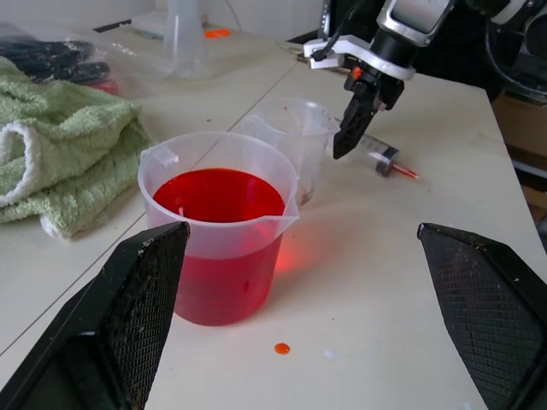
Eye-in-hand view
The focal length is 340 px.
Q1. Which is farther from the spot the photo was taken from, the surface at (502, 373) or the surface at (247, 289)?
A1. The surface at (247, 289)

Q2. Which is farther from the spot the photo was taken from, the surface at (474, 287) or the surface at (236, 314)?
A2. The surface at (236, 314)

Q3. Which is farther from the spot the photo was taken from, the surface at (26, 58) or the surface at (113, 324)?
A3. The surface at (26, 58)

